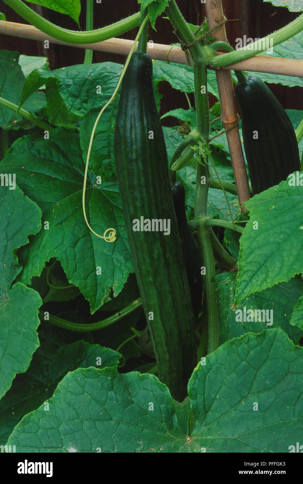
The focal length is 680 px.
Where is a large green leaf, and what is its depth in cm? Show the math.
Position in the image: (74, 89)
Edge pixels: (21, 100), (117, 80)
Size in pixels = sqrt((117 - 21)**2 + (100 - 80)**2) = 98 px
Real size ~ 10.5 cm
Depth = focal length * real size / size in pixels = 680 * 10.5 / 98 = 72.9 cm
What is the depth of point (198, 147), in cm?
64.6
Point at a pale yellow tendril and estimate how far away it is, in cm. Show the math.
Position in the image: (111, 232)
Edge pixels: (90, 229), (146, 17)
Size in pixels = sqrt((146 - 90)**2 + (229 - 17)**2) = 219 px
Real size ~ 23.0 cm
Depth = focal length * real size / size in pixels = 680 * 23.0 / 219 = 71.4 cm
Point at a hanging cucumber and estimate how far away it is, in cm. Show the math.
Position in the image: (157, 236)
Edge pixels: (133, 54), (179, 398)
Size in pixels = sqrt((179 - 133)**2 + (398 - 54)**2) = 347 px
Real size ~ 32.9 cm
Depth = focal length * real size / size in pixels = 680 * 32.9 / 347 = 64.5 cm
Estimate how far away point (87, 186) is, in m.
0.751
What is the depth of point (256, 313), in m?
0.657
